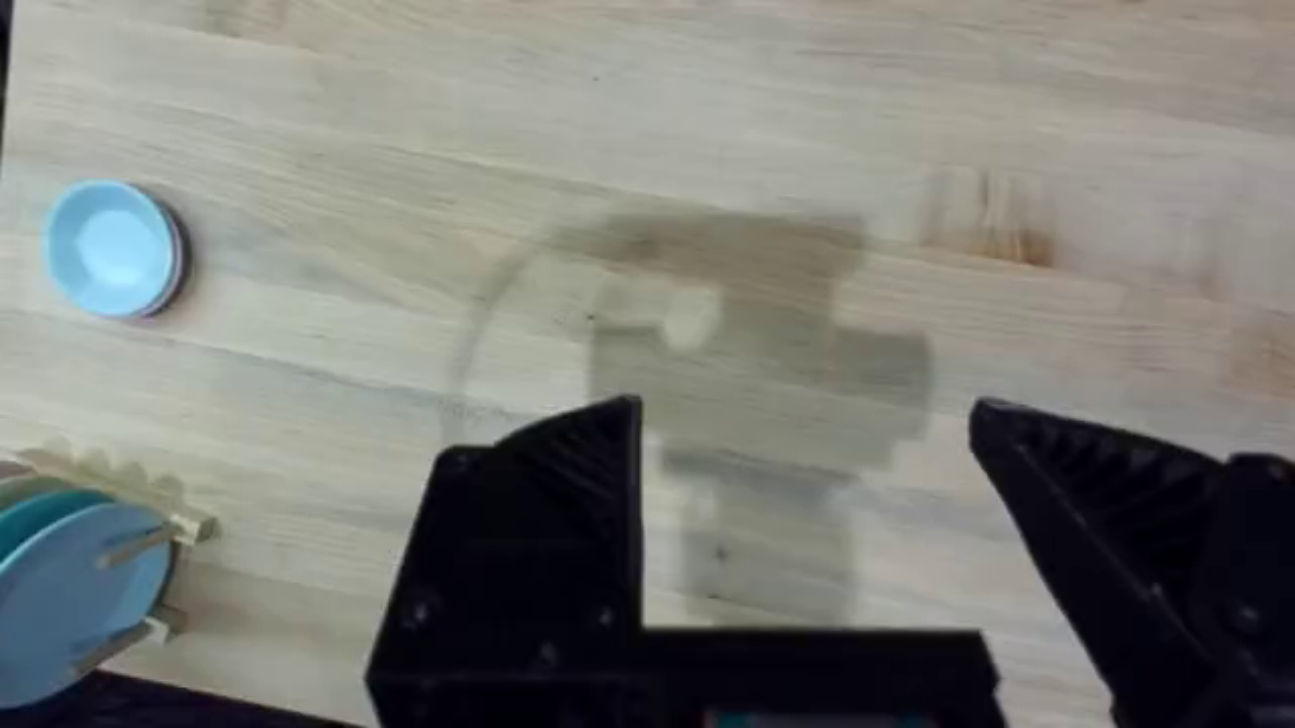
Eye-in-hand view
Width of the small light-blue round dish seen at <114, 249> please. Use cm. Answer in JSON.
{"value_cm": 8.9}
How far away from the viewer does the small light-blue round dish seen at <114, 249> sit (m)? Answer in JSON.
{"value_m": 0.453}
